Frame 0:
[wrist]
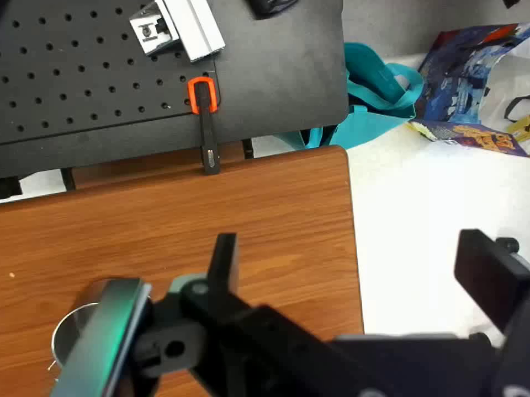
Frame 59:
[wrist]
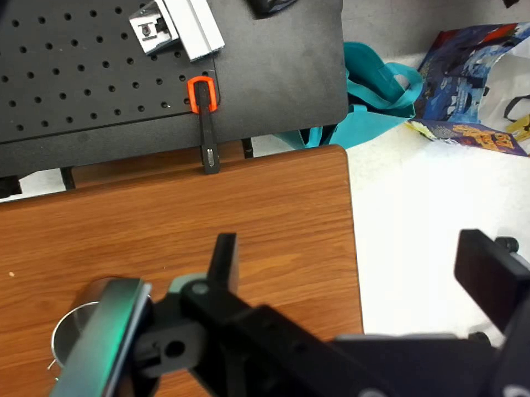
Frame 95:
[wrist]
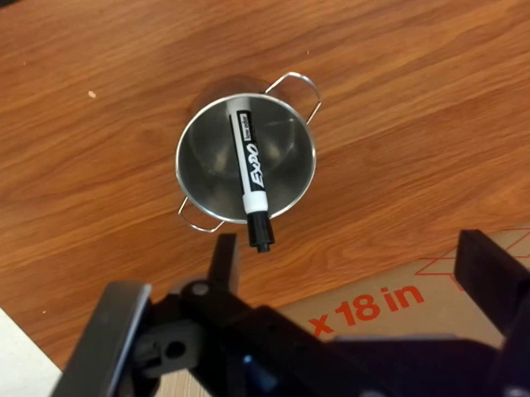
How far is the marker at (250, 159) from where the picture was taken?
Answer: approx. 28.5 cm
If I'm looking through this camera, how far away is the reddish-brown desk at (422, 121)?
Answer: approx. 33.6 cm
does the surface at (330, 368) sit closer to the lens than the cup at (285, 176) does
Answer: yep
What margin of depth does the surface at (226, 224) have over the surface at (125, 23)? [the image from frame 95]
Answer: approx. 8.3 cm
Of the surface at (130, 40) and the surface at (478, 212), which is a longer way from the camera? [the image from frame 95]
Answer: the surface at (478, 212)
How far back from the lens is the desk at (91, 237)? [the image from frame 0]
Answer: approx. 46.3 cm
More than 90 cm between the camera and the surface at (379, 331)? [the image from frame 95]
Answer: nope
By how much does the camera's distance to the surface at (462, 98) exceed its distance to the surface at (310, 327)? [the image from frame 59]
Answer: approx. 42.9 cm
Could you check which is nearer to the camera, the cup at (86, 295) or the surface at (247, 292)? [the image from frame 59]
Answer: the cup at (86, 295)
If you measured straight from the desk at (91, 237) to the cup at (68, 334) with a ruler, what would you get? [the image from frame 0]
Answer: approx. 10.8 cm
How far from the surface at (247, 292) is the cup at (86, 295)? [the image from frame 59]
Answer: approx. 18.3 cm
